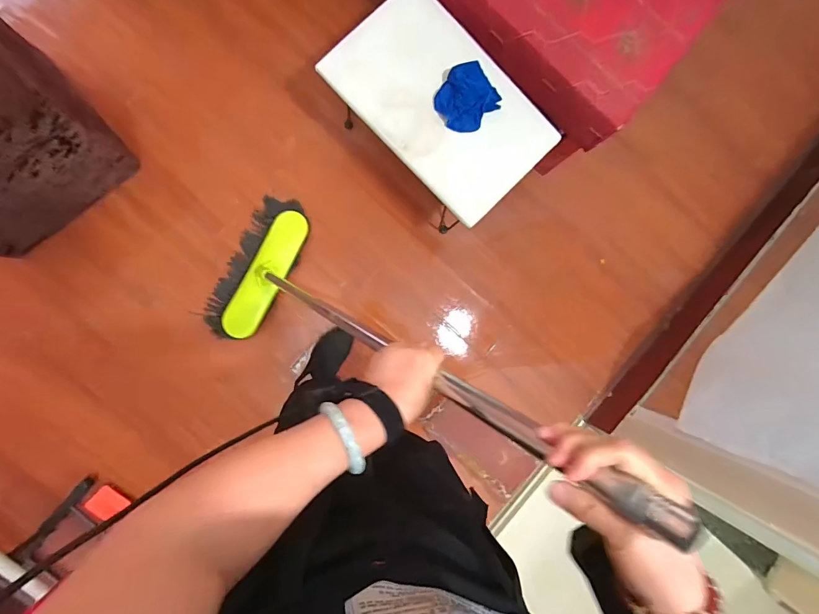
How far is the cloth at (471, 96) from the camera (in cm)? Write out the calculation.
Opposite edges: (445, 73), (480, 126)
Actual size ≈ 13.7 cm
Size in pixels = sqrt((480 - 445)^2 + (126 - 73)^2) = 64 px
Focal length ≈ 400 px
Depth = focal length * actual size / size in pixels = 400 * 13.7 / 64 = 85.6 cm
